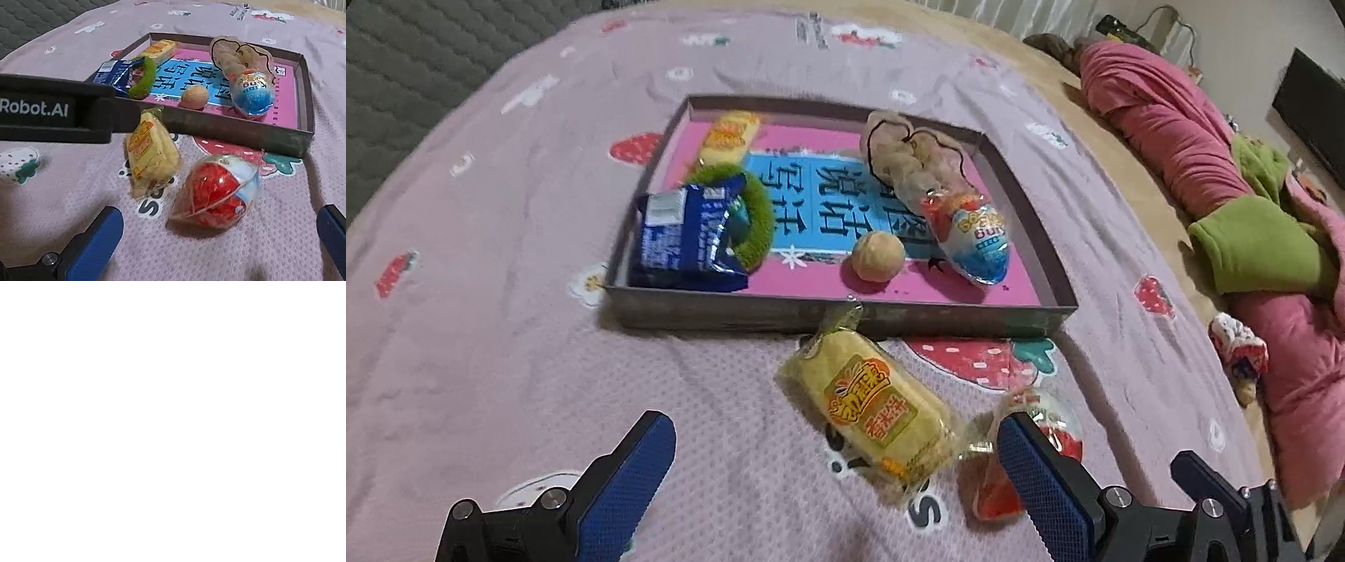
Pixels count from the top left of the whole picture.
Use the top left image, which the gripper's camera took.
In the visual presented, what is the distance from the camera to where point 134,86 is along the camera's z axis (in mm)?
310

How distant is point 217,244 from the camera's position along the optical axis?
0.156 m

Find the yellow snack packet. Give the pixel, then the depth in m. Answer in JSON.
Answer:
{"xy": [151, 151], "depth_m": 0.198}

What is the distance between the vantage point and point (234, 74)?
28.6 centimetres

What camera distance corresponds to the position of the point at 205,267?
143 millimetres

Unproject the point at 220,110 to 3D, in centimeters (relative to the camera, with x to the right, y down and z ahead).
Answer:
(5.9, -3.9, 29.0)

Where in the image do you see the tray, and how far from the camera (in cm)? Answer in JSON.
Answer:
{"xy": [242, 132], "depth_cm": 23.7}

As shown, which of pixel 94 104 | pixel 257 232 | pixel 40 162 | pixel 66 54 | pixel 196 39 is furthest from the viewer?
pixel 66 54

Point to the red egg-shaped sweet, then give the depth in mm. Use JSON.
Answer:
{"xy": [219, 191], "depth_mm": 142}

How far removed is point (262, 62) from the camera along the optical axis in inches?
12.31

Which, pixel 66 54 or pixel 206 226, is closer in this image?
pixel 206 226

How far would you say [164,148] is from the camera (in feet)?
0.649

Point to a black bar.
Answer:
(17, 111)

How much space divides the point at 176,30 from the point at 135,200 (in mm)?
440

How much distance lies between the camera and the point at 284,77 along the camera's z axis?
1.120 ft

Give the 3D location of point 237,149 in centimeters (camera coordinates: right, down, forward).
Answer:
(6.8, 0.9, 24.2)

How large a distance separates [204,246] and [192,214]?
2.9 centimetres

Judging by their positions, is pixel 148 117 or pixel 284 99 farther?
pixel 284 99

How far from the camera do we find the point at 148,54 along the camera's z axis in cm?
37.1

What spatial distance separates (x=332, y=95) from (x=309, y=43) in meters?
0.215

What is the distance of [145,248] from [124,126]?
91 millimetres
